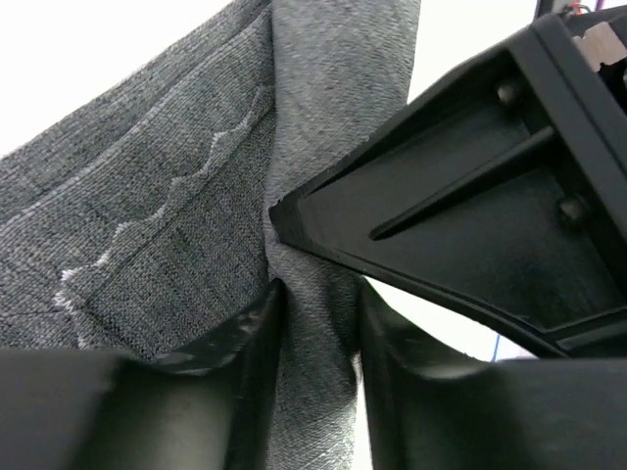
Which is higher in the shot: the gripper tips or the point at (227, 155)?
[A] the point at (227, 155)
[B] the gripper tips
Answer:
A
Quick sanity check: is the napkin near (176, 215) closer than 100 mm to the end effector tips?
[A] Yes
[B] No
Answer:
A
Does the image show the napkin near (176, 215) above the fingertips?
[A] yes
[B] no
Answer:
A
